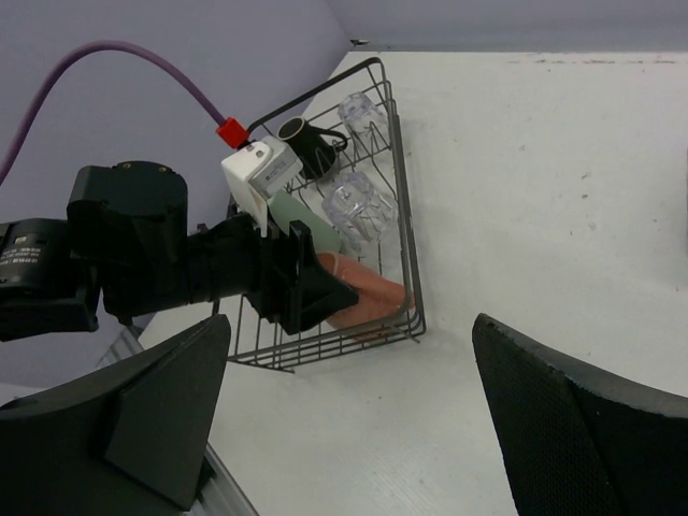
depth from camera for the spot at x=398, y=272 I'd estimate 53.1 cm.
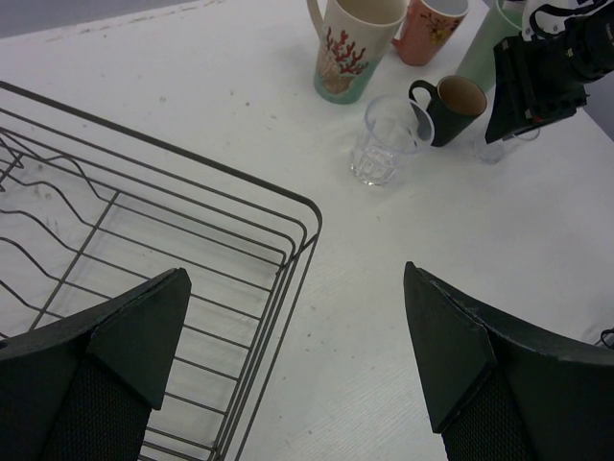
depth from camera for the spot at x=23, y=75 I'd estimate 45.3 cm.
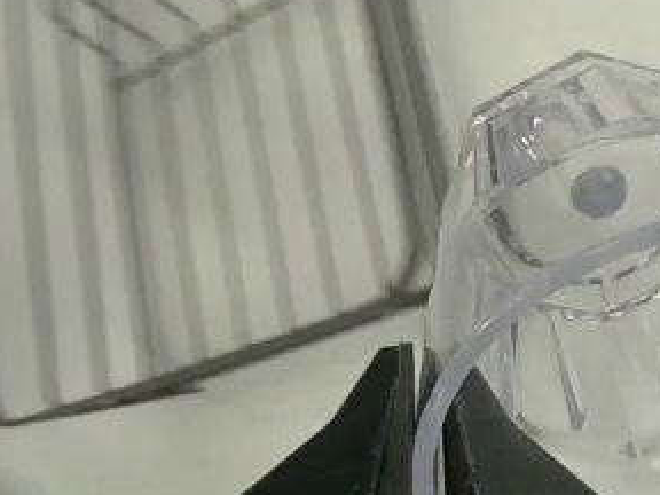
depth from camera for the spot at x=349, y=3 I'd estimate 52.3 cm.
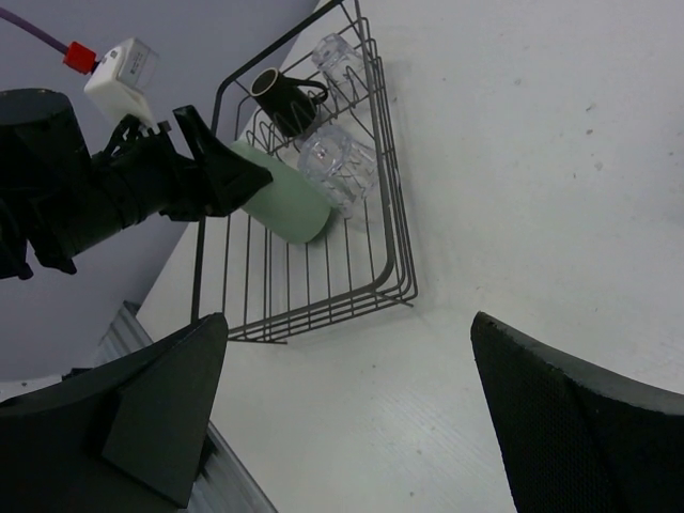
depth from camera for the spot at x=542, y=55 I'd estimate 45.2 cm.
